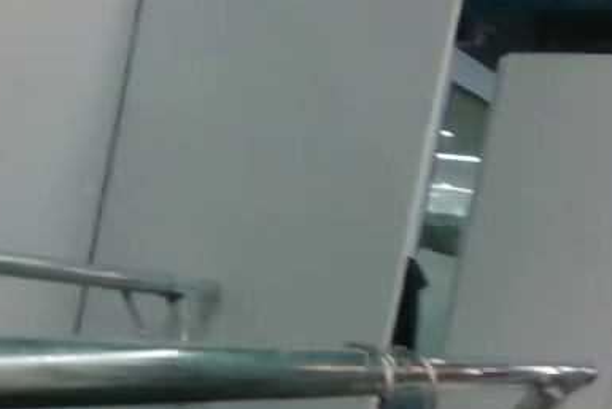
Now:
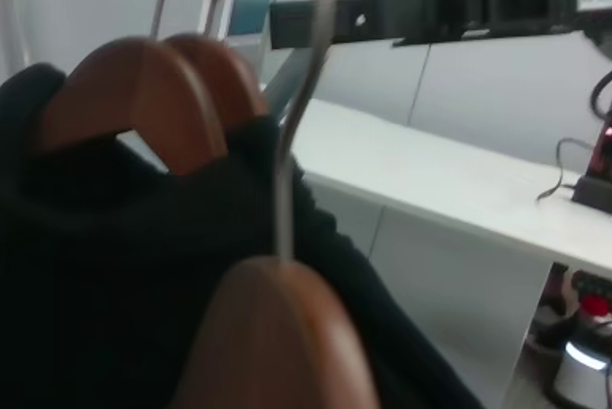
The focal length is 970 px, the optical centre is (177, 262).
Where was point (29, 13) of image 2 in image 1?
out of view
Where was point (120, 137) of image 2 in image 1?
out of view
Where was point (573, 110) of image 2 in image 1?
out of view
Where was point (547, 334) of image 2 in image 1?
out of view
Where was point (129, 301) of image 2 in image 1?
out of view
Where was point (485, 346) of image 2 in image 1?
out of view
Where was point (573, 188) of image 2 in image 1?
out of view
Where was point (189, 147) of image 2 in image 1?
out of view
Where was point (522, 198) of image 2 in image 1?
out of view
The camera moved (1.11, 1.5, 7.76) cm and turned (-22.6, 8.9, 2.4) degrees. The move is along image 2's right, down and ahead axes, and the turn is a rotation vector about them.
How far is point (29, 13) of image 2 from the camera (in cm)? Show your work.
Match in image 1: out of view, so can't triangulate
Depth by eye ≈ 105.4 cm
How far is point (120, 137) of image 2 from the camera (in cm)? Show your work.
Match in image 1: out of view, so can't triangulate
Depth by eye ≈ 48.9 cm
